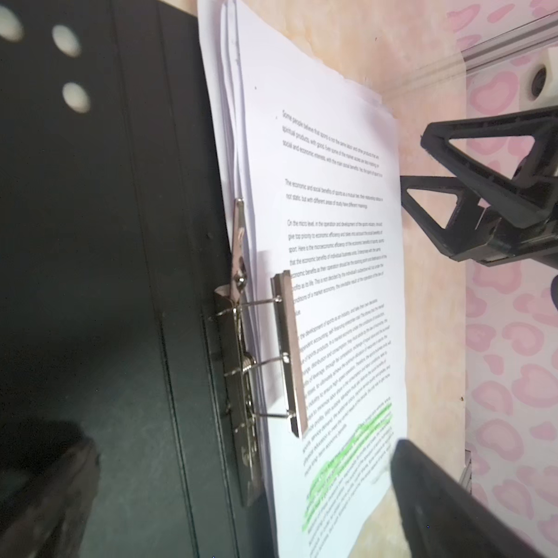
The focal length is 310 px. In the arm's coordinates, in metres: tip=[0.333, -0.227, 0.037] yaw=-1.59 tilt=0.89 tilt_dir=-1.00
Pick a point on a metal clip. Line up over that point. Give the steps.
Metal clip: pixel (286, 357)
Going straight down, the gripper lands at: (176, 422)
Gap right in the image ≈ 0.044 m
Gap up in the image ≈ 0.019 m
Image right, in the arm's axes = (cos(yaw), sin(yaw)) = (cos(-1.59), sin(-1.59)) = (-0.019, -1.000)
Image up, in the arm's axes = (-sin(yaw), cos(yaw)) = (1.000, -0.019)
Move = gap right × image right + gap up × image up = 0.044 × (-0.019, -1.000) + 0.019 × (1.000, -0.019) = (0.018, -0.044) m
Goal = tip + move = (0.333, -0.227) + (0.018, -0.044) = (0.351, -0.271) m
Distance to move = √(0.018² + (-0.044)²) = 0.048 m
Lined up before moving (within 0.02 m)? 0.048 ≥ 0.02, so no
